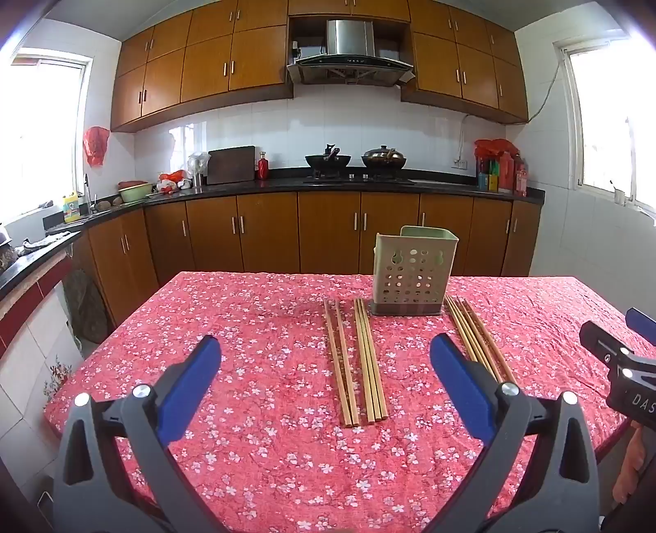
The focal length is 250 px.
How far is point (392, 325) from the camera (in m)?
0.391
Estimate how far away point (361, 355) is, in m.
0.324
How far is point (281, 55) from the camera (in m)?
1.236
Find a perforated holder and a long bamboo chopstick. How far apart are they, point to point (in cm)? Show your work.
Perforated holder: at (413, 263), depth ≈ 37.9 cm
Long bamboo chopstick: at (340, 326), depth ≈ 38.8 cm
Difference across the image ≈ 15.0 cm
Depth difference = 38.8 − 37.9 = 0.9 cm
Distance = √(difference across the image² + depth difference²) = √(15.0² + 0.9²) = 15.0 cm
